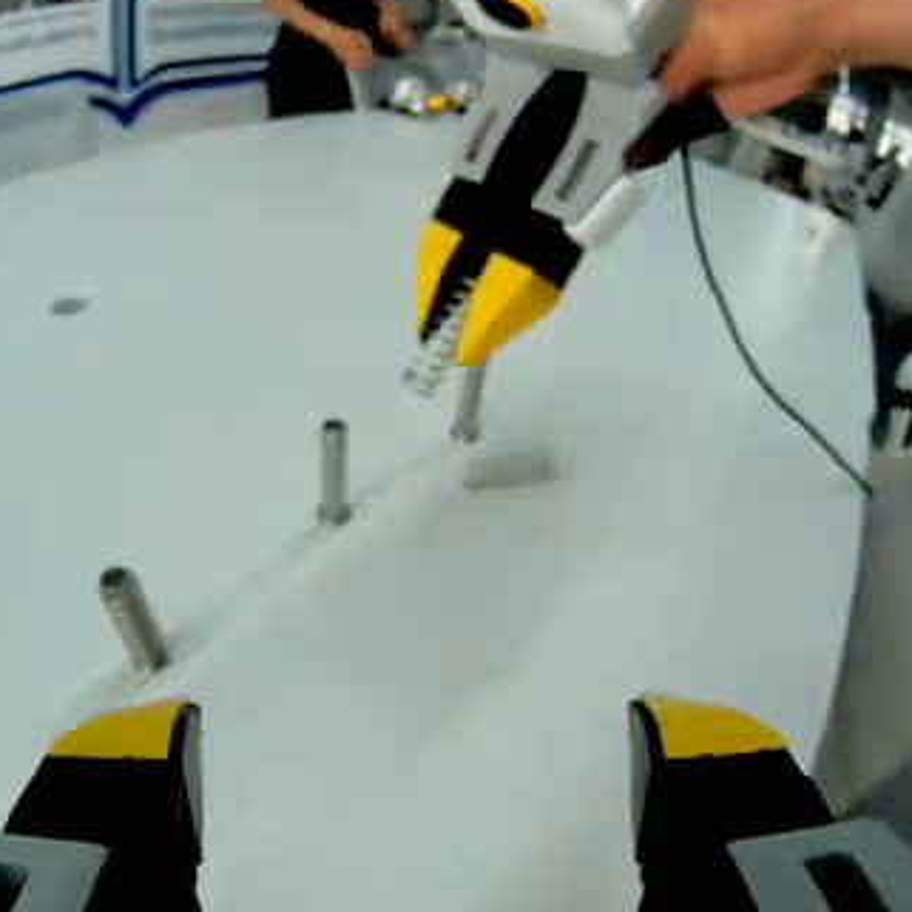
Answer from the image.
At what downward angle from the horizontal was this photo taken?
40 deg

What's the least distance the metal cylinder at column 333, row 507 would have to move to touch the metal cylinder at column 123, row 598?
10.1 centimetres

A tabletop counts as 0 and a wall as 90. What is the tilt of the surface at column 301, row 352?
0 deg

